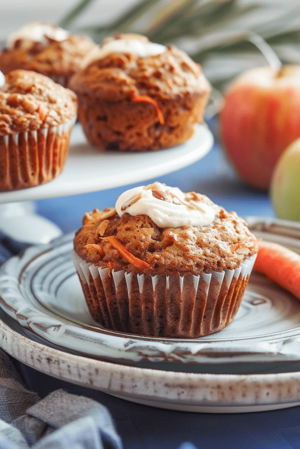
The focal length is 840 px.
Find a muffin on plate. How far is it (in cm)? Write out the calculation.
Position in the image: (163, 263)
Endpoints: (74, 259), (252, 265)
Apparent size = sqrt((252 - 74)^2 + (265 - 259)^2) = 178 px
Physical size: about 7.1 cm
Distance = focal length * physical size / apparent size = 840 * 7.1 / 178 = 33.5 cm
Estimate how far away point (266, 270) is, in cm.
38.0
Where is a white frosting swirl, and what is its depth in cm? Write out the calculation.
Position in the image: (165, 207)
Endpoints: (119, 197), (213, 215)
Apparent size = sqrt((213 - 119)^2 + (215 - 197)^2) = 96 px
Physical size: about 3.8 cm
Distance = focal length * physical size / apparent size = 840 * 3.8 / 96 = 33.2 cm
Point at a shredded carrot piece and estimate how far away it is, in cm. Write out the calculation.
Position in the image: (127, 254)
Endpoints: (104, 237), (145, 268)
Apparent size = sqrt((145 - 104)^2 + (268 - 237)^2) = 51 px
Physical size: about 2.0 cm
Distance = focal length * physical size / apparent size = 840 * 2.0 / 51 = 32.9 cm
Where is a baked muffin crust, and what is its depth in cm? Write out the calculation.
Position in the image: (166, 243)
Endpoints: (74, 239), (256, 246)
Apparent size = sqrt((256 - 74)^2 + (246 - 239)^2) = 182 px
Physical size: about 7.1 cm
Distance = focal length * physical size / apparent size = 840 * 7.1 / 182 = 32.8 cm
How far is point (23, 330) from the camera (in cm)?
31.1
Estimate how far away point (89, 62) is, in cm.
48.7
